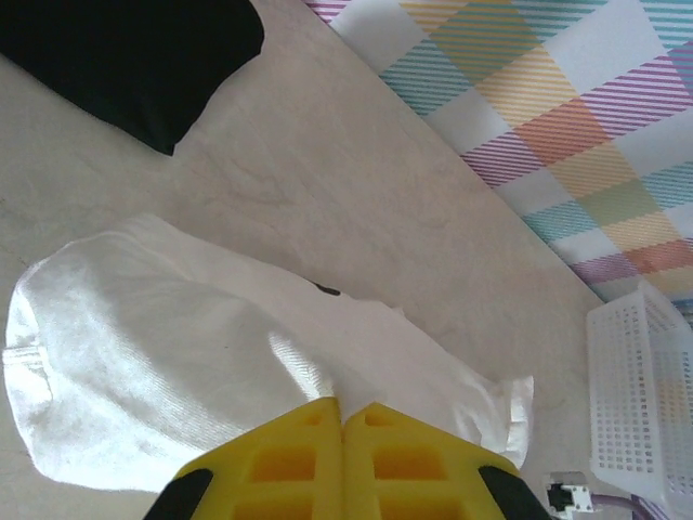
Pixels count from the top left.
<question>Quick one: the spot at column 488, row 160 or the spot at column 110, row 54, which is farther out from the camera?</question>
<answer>The spot at column 488, row 160</answer>
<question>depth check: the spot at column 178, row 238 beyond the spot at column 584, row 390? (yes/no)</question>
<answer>No</answer>
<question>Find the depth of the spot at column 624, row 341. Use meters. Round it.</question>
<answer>0.67 meters</answer>
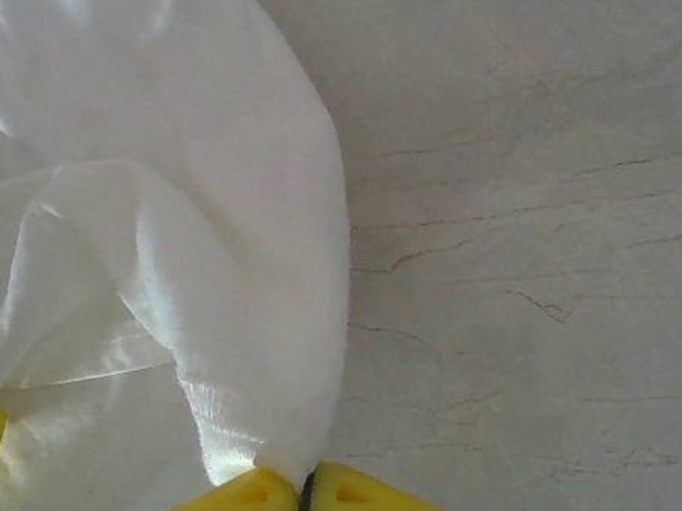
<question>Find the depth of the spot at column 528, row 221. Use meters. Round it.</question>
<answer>0.20 meters</answer>
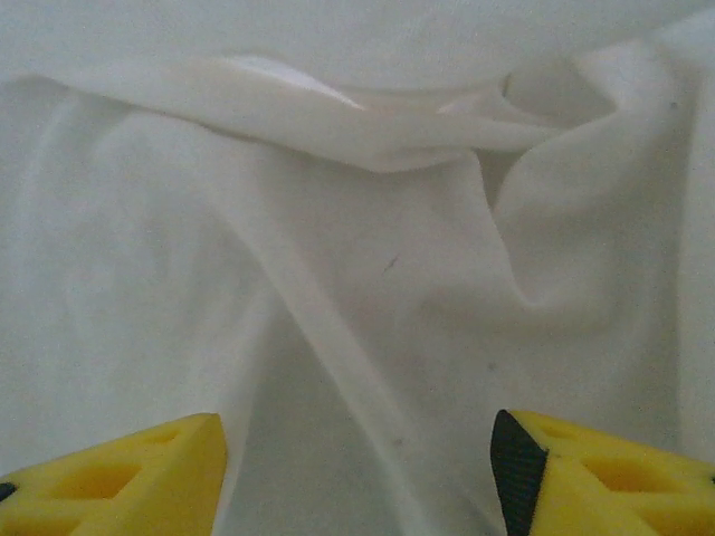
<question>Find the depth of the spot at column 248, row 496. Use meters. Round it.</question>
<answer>0.11 meters</answer>
